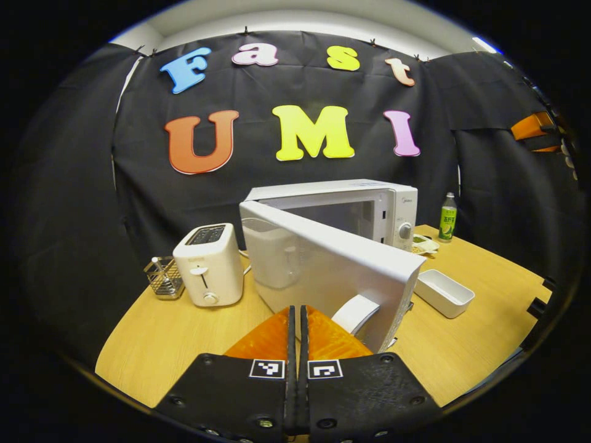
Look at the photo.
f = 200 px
At what distance from the camera does the light wooden table located at [169, 344] appear?
Answer:
0.238 m.
I want to know how far the toaster located at [207, 264] is from the light wooden table located at [169, 344].
Answer:
0.206 m.
Which one is closer to the lens, the microwave door located at [335, 271] or the toaster located at [207, 264], in this image?
Answer:
The microwave door.
What is the distance between the camera and the spot at pixel [184, 343]?
Answer:
0.253 m.
How far off is the spot at pixel [452, 163] from whoever took this picture?
Answer:
0.749 m.
